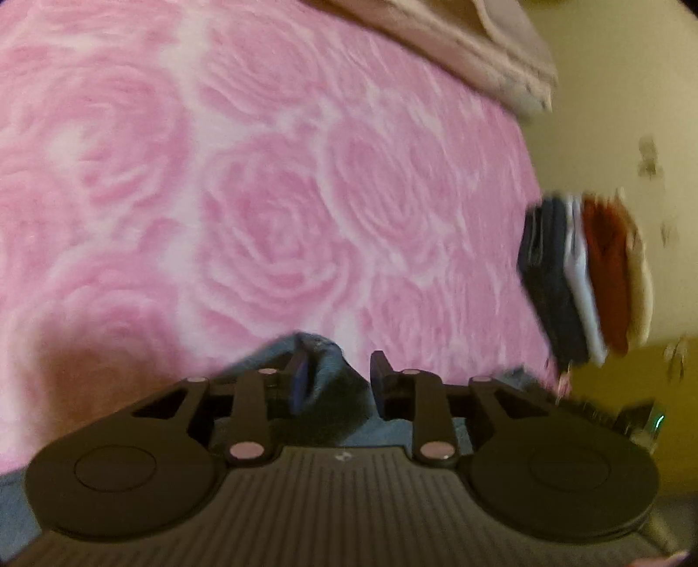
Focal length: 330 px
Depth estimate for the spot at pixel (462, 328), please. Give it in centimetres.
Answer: Roughly 28.5 cm.
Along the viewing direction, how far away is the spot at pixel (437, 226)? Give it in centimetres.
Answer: Roughly 29.2 cm.
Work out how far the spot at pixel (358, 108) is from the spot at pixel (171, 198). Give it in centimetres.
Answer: Roughly 18.3 cm.
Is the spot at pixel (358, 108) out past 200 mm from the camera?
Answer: Yes.
